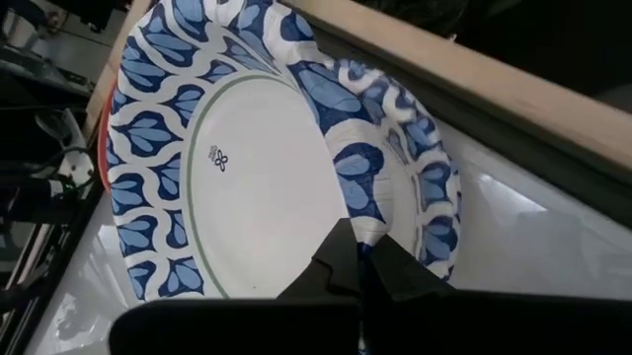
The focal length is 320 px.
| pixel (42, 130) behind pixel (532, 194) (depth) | 34 centimeters |
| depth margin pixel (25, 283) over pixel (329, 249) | 40 centimeters |
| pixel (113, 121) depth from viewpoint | 19 centimeters |
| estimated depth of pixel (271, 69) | 15 centimeters |
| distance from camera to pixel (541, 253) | 17 centimeters |
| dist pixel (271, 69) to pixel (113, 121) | 11 centimeters |
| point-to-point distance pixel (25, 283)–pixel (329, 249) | 62 centimeters |
